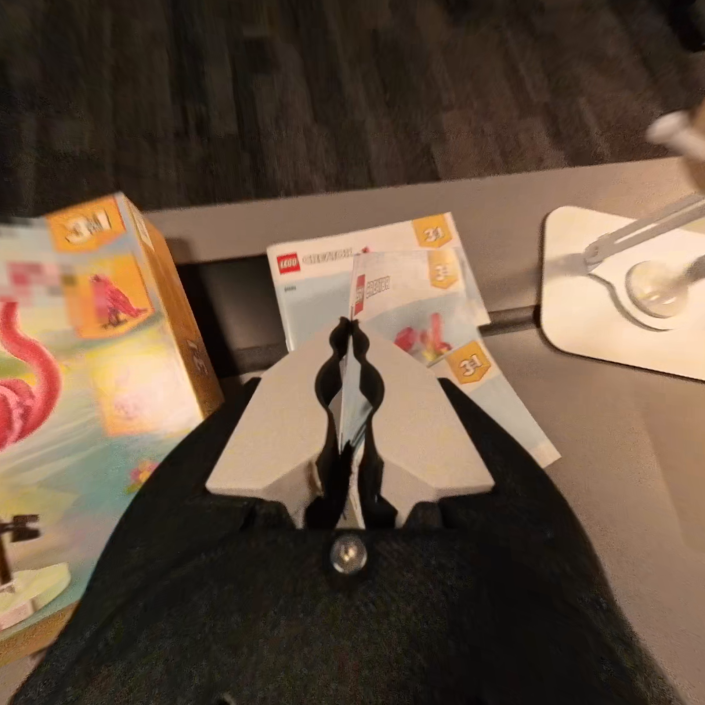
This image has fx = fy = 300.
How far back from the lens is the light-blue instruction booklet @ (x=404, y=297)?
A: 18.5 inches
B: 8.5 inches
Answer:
B
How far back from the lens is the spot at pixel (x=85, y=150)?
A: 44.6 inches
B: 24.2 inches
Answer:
A
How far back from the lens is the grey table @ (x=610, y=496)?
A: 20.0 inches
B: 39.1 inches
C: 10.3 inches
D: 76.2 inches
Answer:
C
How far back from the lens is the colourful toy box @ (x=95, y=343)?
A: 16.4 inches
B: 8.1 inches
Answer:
B
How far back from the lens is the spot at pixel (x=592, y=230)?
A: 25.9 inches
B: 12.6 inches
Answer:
B
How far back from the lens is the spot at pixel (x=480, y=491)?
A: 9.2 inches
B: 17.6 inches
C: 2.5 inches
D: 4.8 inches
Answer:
C
